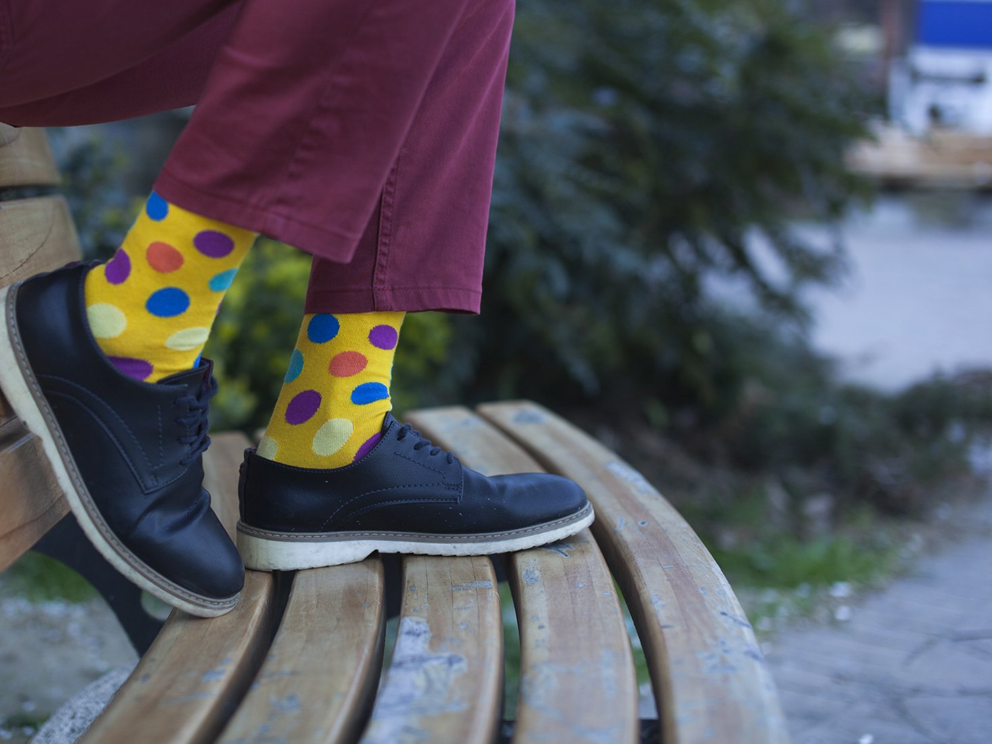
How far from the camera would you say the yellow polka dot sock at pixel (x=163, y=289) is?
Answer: About 103.5 cm
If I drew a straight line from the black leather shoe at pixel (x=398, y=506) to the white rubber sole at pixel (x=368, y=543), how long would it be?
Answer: About 4.0 cm
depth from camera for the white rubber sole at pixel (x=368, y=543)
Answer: About 117.3 cm
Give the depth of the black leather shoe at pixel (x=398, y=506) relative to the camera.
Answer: About 117.1 cm
